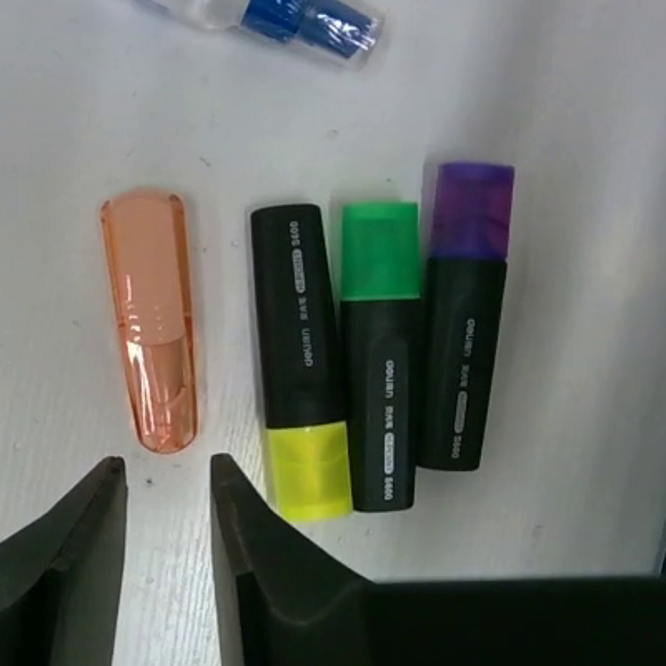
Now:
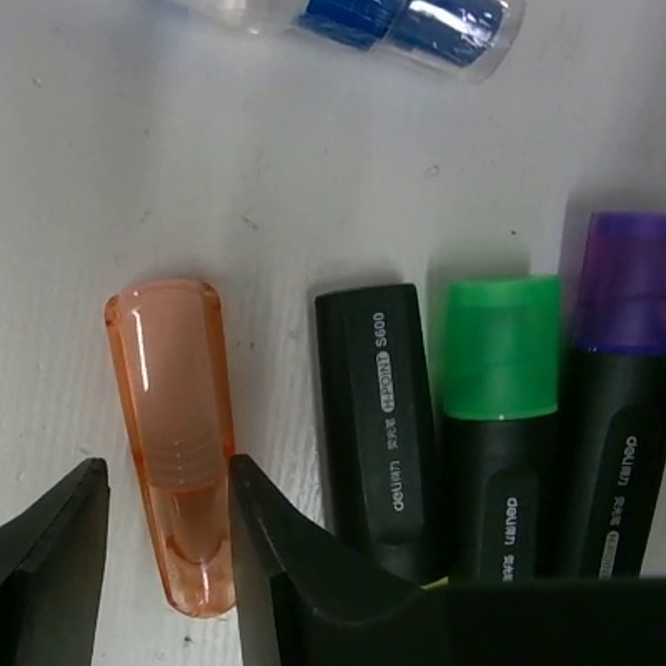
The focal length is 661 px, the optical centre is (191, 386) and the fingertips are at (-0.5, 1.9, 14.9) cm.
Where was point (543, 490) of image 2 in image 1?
[412, 355]
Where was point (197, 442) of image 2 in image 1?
[164, 309]
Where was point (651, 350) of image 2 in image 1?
[482, 255]
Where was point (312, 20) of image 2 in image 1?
[248, 19]
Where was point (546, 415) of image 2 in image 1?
[413, 299]
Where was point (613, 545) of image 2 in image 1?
[463, 402]
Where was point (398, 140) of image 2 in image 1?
[308, 109]
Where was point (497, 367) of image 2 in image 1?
[378, 262]
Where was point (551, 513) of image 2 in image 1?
[418, 375]
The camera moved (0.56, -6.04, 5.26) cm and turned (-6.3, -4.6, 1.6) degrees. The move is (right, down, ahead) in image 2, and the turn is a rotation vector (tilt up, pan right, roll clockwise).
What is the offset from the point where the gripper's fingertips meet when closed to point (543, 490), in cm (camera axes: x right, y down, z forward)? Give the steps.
Same point in image 1: (412, 355)
Lens distortion: small
Corrected for the turn = (412, 355) rotated by (6.3, 4.6, -1.6) degrees = (474, 272)
Parallax in y = 272 - 490 = -218 px
Pixels from centre = 272 - 386 = -114 px
Depth = (focal length * move down - pixels from centre * move ahead) / parallax = (661 * (-6.04) - (-114) * 5.26) / (-218) = (-3992.44 - (-599.64)) / (-218) = -3392.8 / (-218) = 15.6 cm
Right of the camera = (x - centre x) * depth / focal length = (543 - 191) * 15.6 / 661 = 8.3 cm
Down from the camera = (y - centre y) * depth / focal length = (490 - 386) * 15.6 / 661 = 2.5 cm
Offset = (right, down, depth) - fingertips = (8.3, 2.5, 15.6) - (-0.5, 1.9, 14.9) = (8.8, 0.6, 0.7) cm
Would the fingertips close on that exact spot? no
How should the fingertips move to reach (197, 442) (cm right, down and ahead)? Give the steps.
Same point in image 1: (164, 309)
Lens distortion: small
Corrected for the turn = (164, 309) rotated by (6.3, 4.6, -1.6) degrees = (214, 234)
Parallax in y = 234 - 442 = -208 px
Pixels from centre = 234 - 386 = -152 px
Depth = (focal length * move down - pixels from centre * move ahead) / parallax = (661 * (-6.04) - (-152) * 5.26) / (-208) = (-3992.44 - (-799.52)) / (-208) = -3192.92 / (-208) = 15.4 cm
Right of the camera = (x - centre x) * depth / focal length = (197 - 191) * 15.4 / 661 = 0.1 cm
Down from the camera = (y - centre y) * depth / focal length = (442 - 386) * 15.4 / 661 = 1.3 cm
Offset = (right, down, depth) - fingertips = (0.1, 1.3, 15.4) - (-0.5, 1.9, 14.9) = (0.6, -0.6, 0.5) cm
Would the fingertips close on that exact spot? maybe
